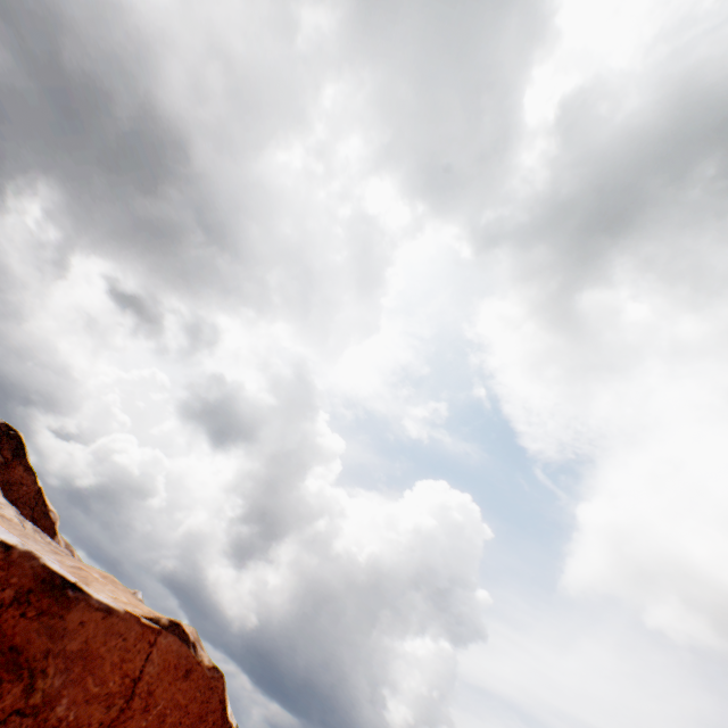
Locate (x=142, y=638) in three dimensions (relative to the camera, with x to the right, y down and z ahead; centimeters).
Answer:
(-742, 922, 1221)

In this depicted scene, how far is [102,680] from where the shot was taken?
11211mm

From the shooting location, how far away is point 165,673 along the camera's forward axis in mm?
12977

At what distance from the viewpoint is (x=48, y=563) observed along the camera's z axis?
33.8ft

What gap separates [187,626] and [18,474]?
45.8 metres

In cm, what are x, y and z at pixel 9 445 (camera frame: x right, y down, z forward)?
(-4438, 1019, 4559)

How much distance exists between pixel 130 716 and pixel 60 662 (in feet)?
12.2

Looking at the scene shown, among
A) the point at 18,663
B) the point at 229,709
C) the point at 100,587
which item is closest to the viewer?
the point at 18,663

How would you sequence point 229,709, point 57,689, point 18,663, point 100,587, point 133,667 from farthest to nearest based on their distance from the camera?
point 229,709
point 100,587
point 133,667
point 57,689
point 18,663

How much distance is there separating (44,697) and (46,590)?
2962mm

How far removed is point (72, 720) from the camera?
10680mm

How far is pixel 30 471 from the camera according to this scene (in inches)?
1796

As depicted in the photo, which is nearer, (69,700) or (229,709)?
(69,700)

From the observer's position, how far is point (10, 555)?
9.95 m

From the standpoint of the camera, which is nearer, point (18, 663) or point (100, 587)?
point (18, 663)

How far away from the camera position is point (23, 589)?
984 centimetres

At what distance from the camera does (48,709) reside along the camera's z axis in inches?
400

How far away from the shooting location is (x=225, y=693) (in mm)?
15922

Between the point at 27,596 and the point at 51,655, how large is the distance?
1846 mm

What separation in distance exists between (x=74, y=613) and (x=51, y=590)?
2.99 ft

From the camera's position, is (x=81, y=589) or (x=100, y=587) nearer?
(x=81, y=589)

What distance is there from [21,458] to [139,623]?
48900 mm

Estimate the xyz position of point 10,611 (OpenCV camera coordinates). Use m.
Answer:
(-9.41, 6.59, 9.70)
